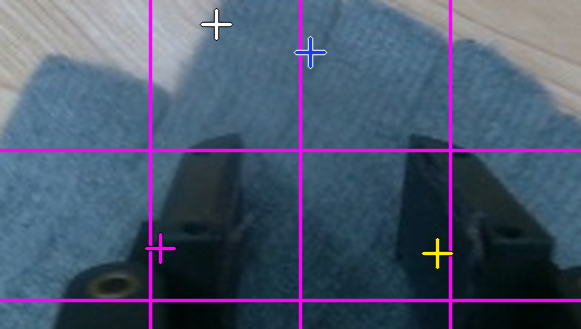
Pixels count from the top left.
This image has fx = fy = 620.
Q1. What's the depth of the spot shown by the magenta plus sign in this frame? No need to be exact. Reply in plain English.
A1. Around 7 cm.

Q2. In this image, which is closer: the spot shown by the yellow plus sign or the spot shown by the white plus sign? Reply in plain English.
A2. It looks like the spot shown by the yellow plus sign is nearer.

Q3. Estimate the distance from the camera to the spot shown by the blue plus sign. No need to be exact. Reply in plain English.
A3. The spot shown by the blue plus sign sits about 13 cm away.

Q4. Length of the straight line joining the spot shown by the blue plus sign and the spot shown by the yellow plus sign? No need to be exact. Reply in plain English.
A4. Best guess: 6 cm.

